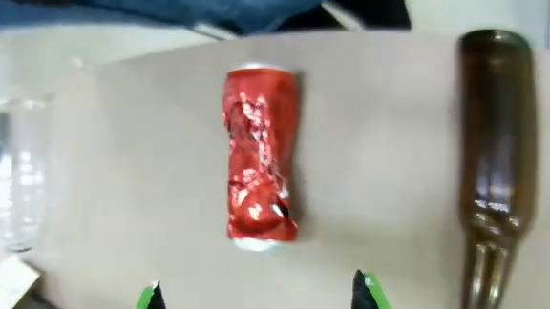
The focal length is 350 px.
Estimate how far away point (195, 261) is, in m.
0.323
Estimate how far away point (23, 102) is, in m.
0.478
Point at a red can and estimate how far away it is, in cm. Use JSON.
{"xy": [260, 94], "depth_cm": 22.1}
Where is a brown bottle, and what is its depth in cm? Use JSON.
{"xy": [497, 71], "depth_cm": 14.5}
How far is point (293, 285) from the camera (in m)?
0.276
